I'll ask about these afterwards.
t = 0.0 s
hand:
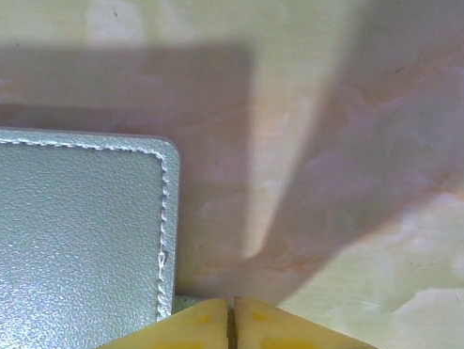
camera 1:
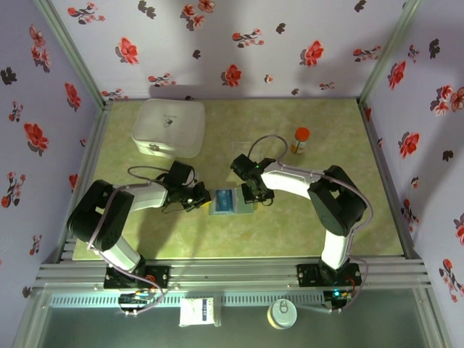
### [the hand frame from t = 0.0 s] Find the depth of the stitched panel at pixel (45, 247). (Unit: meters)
0.088 m

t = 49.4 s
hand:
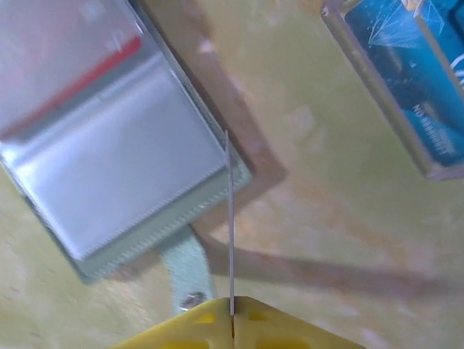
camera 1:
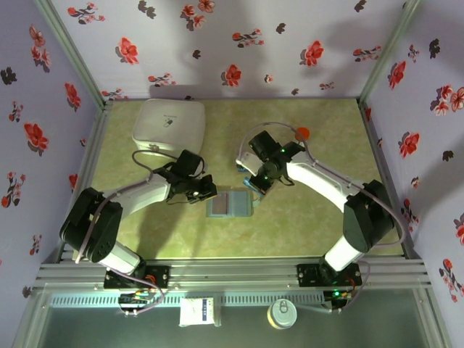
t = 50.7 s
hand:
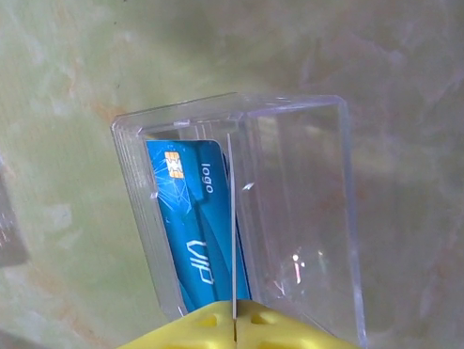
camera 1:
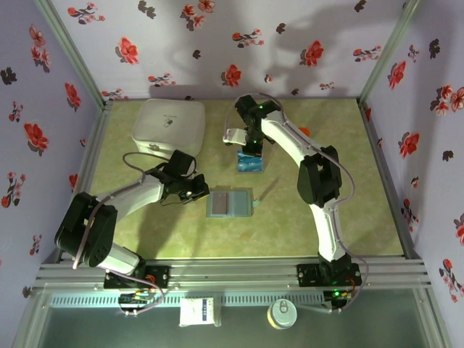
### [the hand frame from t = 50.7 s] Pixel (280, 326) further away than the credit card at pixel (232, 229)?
no

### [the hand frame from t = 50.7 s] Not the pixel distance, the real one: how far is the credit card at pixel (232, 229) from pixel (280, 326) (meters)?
0.061 m

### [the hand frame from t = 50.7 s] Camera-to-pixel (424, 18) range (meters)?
0.171 m

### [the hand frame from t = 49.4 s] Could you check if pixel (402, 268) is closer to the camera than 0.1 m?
no

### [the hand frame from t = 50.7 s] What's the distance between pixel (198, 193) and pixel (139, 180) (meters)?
0.049 m

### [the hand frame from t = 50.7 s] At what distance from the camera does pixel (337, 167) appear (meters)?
0.186 m

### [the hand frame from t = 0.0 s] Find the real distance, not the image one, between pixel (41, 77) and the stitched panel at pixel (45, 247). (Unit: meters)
0.040 m

